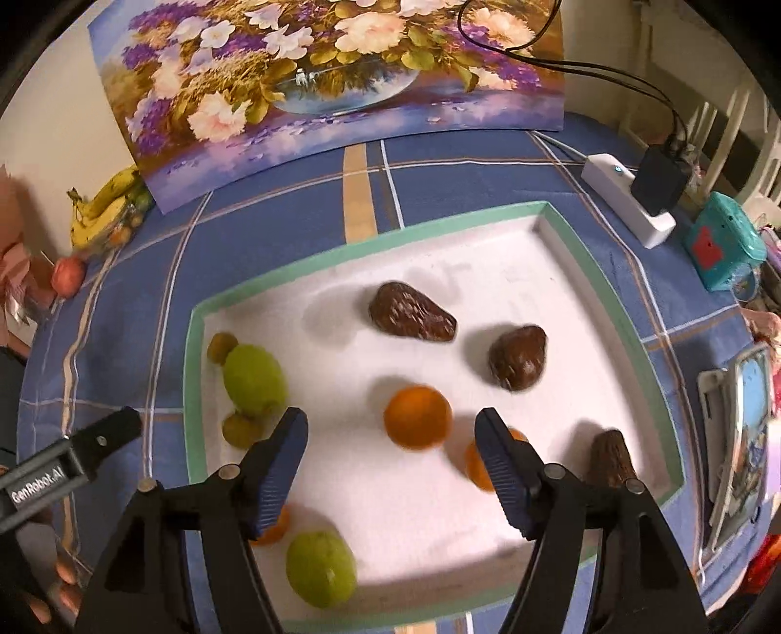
<question>What is the longest dimension of the wrinkled dark date at <400, 309>? Answer in mm.</question>
<answer>52 mm.</answer>
<question>At what distance from the camera does the wrinkled dark date at <400, 309> appear? Answer in mm.</question>
<answer>170 mm.</answer>
<question>which is deeper the green fruit at <321, 564> or the tray</question>
<answer>The tray.</answer>
<question>54 mm: is the wrinkled dark date at <400, 309> wider than that? Return a boolean.</question>
<answer>False</answer>
